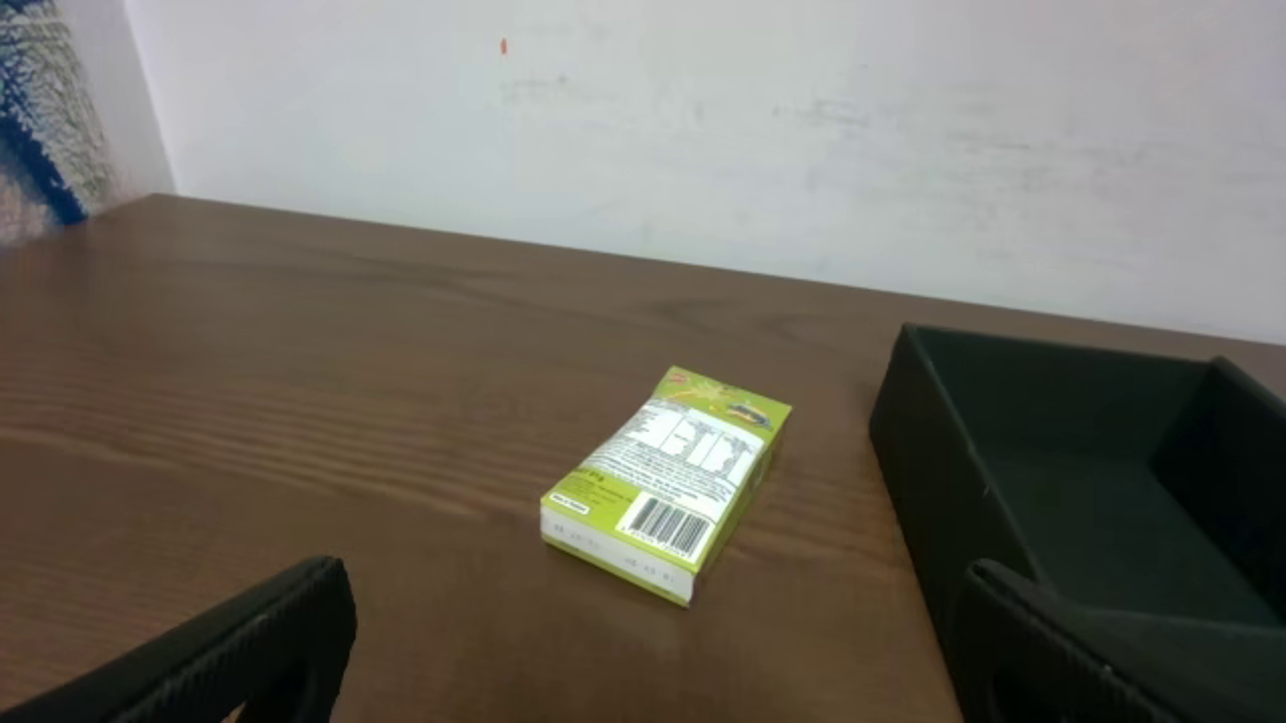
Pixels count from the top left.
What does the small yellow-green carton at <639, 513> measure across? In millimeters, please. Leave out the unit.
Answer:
74
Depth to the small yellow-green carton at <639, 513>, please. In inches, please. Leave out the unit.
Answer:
11.5
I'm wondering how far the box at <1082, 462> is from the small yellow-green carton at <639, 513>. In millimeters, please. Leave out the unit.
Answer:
298
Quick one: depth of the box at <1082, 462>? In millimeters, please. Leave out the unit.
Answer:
405
